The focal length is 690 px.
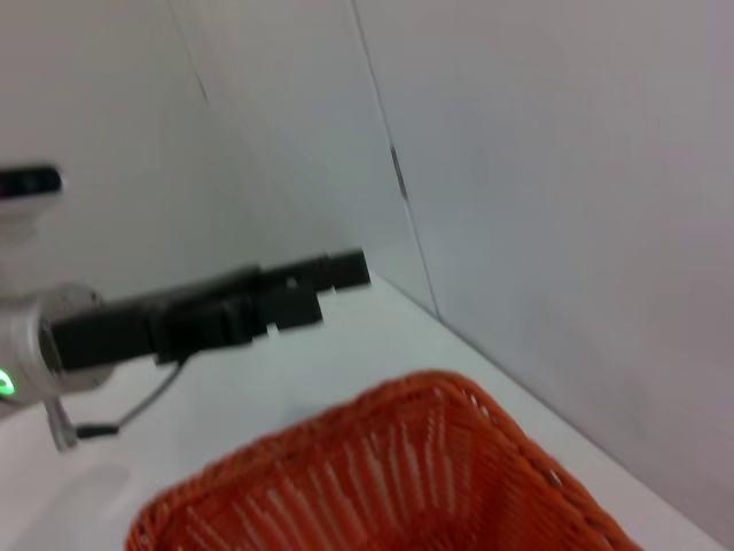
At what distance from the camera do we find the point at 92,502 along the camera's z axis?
0.604m

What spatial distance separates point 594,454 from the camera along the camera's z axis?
0.472 m

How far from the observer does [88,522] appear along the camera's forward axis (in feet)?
1.905

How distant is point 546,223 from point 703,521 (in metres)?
0.191

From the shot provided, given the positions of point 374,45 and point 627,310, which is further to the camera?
point 374,45

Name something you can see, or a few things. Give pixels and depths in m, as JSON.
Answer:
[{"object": "basket", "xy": [379, 459], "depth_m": 0.416}]

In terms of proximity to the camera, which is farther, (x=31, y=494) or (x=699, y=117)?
(x=31, y=494)

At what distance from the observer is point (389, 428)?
41.0cm

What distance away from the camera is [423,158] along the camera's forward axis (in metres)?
0.537

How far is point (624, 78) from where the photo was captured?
1.003 feet

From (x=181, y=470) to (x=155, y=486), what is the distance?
25 millimetres

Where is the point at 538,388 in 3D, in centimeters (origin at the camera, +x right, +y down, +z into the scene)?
(12.3, 8.4, 52.2)

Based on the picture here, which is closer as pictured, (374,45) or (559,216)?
(559,216)

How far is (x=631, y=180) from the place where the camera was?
33.0cm

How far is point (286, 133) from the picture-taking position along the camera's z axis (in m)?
0.854

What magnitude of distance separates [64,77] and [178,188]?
232mm

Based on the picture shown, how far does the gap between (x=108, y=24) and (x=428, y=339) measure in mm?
671

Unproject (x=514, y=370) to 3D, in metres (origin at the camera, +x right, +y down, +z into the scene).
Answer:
(0.110, 0.074, 0.550)
